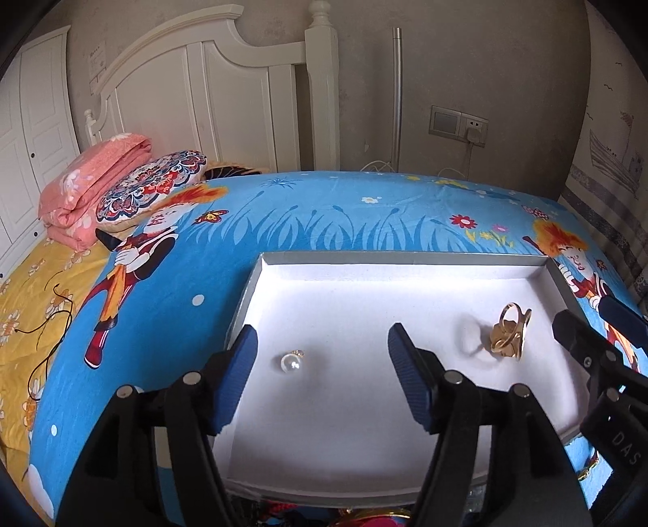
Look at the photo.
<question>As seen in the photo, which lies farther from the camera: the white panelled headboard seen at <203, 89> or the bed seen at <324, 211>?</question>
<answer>white panelled headboard</answer>
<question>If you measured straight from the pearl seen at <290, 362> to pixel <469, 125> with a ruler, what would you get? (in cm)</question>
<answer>73.9</answer>
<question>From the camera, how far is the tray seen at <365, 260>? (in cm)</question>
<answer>19.9</answer>
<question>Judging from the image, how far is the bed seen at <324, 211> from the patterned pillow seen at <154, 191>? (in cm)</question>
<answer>44.9</answer>
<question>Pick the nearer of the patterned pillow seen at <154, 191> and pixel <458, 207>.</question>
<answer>pixel <458, 207></answer>
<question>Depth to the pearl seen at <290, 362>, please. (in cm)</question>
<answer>15.9</answer>
